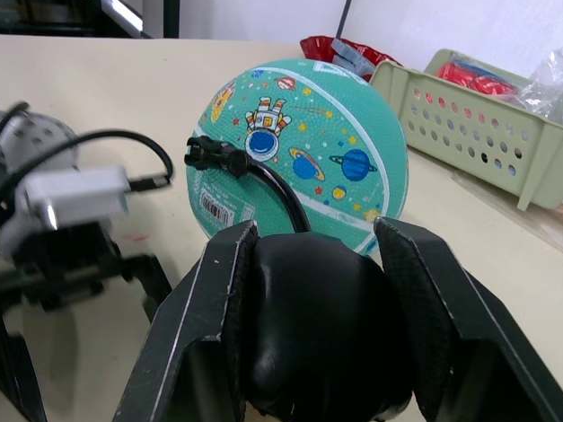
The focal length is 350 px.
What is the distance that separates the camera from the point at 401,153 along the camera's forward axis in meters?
0.229

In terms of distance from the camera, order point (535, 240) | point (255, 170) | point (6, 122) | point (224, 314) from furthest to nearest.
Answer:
point (535, 240) → point (6, 122) → point (255, 170) → point (224, 314)

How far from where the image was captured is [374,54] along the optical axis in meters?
0.791

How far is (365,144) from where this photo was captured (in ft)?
0.692

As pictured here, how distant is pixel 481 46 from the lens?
2.352 feet

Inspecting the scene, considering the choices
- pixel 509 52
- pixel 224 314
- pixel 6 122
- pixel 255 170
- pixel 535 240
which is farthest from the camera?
pixel 509 52

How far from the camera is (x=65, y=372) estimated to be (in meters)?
0.218

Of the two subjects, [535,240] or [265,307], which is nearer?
[265,307]

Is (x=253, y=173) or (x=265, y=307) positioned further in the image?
(x=253, y=173)

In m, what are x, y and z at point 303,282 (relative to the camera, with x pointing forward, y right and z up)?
(0.074, 0.005, -0.015)

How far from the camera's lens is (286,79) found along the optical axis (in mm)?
215

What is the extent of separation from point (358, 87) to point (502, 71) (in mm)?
528

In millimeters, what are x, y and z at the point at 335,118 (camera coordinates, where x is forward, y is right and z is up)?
(208, 32, 55)

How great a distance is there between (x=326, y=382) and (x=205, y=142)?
0.482 feet

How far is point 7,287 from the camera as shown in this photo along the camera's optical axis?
185 millimetres

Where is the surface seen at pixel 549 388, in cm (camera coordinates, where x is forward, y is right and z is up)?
(5.3, 4.1, -2.7)

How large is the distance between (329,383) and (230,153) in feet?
0.446

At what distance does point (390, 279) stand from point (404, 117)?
474mm

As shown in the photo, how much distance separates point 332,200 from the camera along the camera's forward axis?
208 mm

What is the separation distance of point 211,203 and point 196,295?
153mm

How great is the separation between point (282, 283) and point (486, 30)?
85.0 centimetres

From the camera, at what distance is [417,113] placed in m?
0.492

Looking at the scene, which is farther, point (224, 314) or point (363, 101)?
point (363, 101)
